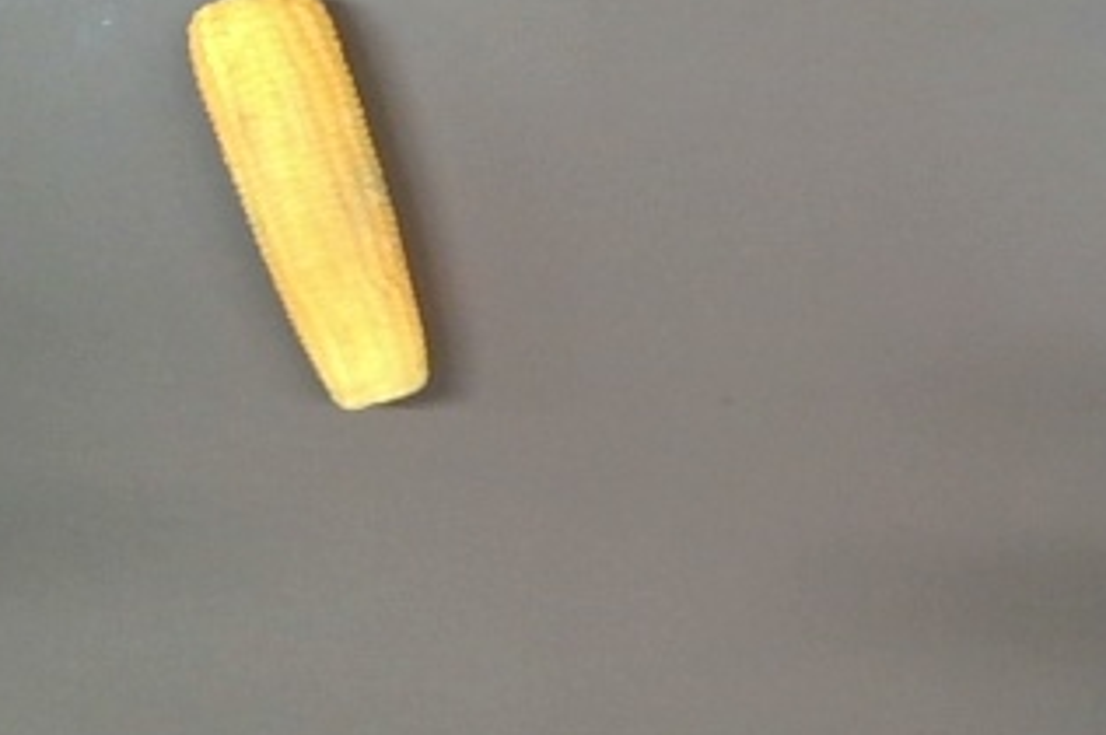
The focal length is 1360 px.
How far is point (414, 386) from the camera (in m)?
0.51
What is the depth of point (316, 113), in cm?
47.1
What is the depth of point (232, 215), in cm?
51.8
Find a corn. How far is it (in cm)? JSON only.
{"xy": [264, 43], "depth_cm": 46.5}
